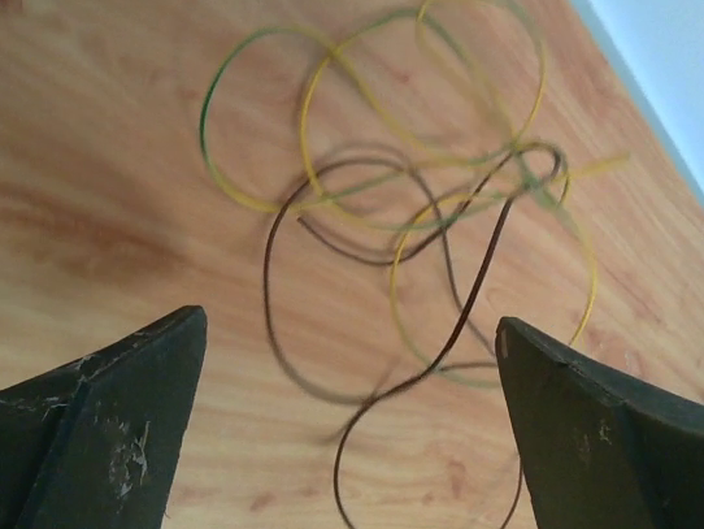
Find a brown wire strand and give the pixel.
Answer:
[453,334]

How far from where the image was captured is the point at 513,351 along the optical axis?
0.131 meters

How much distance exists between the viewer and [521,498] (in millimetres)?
303

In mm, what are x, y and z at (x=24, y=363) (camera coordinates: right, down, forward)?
(-91, 27, 139)

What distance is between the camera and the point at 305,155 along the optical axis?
179mm

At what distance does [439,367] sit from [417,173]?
0.092 m

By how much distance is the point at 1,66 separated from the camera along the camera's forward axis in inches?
4.92

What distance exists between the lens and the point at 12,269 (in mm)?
134

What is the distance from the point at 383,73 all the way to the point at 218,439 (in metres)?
0.148

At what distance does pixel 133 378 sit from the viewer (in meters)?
0.102

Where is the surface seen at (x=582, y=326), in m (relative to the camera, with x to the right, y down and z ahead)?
(0.142, 0.038, 0.311)

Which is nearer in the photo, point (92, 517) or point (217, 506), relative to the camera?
point (92, 517)

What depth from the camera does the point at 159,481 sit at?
0.117 metres

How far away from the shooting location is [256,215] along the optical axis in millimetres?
172

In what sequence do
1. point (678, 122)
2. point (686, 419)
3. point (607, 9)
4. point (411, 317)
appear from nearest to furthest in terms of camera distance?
point (686, 419)
point (411, 317)
point (607, 9)
point (678, 122)

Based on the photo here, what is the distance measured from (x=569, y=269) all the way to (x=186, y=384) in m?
0.232

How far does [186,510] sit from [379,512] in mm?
95

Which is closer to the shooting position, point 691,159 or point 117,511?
point 117,511
